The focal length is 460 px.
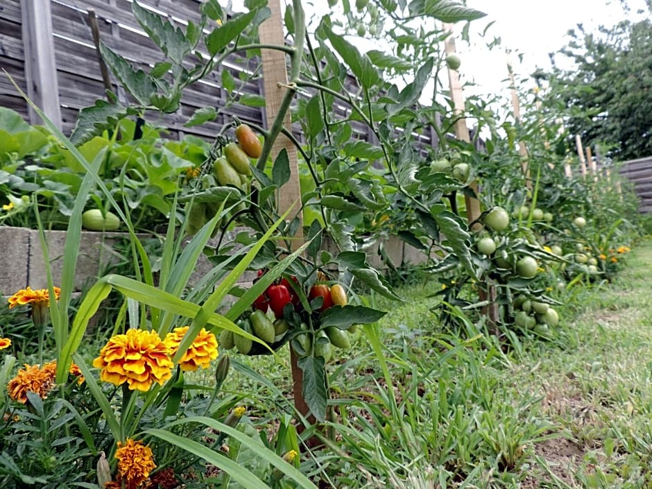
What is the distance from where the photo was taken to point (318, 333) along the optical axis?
808mm

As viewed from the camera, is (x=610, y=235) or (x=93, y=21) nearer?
(x=93, y=21)

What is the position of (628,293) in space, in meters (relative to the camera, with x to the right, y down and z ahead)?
(1.61, 0.26, 2.42)

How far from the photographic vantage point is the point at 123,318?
0.89 metres

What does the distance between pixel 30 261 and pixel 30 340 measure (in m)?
0.27

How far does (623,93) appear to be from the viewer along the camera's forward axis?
14.9 meters

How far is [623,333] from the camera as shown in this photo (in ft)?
5.19

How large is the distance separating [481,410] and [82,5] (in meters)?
2.72

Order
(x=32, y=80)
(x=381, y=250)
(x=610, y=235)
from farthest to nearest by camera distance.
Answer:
(x=610, y=235) → (x=32, y=80) → (x=381, y=250)

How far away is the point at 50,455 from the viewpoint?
0.54m

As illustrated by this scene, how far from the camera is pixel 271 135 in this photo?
817 millimetres

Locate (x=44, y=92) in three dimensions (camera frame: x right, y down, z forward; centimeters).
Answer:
(-132, -71, 214)

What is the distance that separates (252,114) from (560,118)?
212 cm

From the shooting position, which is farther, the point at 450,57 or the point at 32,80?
the point at 32,80

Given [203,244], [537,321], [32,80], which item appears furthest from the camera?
[32,80]

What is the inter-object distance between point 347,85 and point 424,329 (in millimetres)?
2191

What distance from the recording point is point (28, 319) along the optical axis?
1482mm

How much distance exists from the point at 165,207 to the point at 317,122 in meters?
1.13

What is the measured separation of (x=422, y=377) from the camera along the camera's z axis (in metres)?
1.08

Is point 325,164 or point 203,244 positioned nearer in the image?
point 203,244

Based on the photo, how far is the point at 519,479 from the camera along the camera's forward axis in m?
0.81

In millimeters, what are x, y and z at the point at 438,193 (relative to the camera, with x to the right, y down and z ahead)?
(237, -106, 957)

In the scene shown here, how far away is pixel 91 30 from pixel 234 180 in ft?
7.35
